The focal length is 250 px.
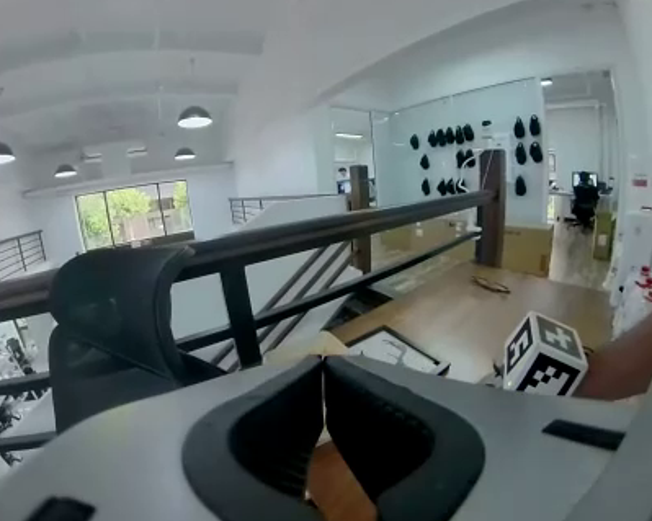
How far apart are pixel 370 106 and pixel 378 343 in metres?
4.01

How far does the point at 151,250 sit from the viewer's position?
29.7 centimetres

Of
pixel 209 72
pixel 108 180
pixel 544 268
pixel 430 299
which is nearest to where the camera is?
pixel 430 299

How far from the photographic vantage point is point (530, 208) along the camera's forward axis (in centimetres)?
255.1

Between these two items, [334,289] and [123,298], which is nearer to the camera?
[123,298]

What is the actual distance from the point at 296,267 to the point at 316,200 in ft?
2.24

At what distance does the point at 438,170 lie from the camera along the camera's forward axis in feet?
11.34

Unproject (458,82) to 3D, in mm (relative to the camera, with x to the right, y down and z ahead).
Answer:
(1837, -2390, 2638)

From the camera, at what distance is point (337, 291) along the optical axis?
0.75 metres

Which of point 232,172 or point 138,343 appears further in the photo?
point 232,172

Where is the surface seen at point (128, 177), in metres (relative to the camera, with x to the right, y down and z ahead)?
(-4.326, -1.744, 4.303)

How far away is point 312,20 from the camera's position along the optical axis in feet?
6.95

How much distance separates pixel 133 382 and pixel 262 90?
4448 mm

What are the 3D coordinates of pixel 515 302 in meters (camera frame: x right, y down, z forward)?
(0.566, 0.137, 0.640)

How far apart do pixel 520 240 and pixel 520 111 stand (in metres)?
1.60

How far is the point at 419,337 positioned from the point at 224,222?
5832 mm

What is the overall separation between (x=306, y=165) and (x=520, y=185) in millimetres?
2869

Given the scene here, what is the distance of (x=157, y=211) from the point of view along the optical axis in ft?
16.15

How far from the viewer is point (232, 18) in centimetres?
235.1

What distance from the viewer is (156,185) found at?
475.4 centimetres

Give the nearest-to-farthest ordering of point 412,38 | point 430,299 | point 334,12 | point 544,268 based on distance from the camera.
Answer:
point 430,299 < point 412,38 < point 334,12 < point 544,268

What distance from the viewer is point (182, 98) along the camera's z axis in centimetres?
391.7

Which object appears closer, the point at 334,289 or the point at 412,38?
the point at 334,289
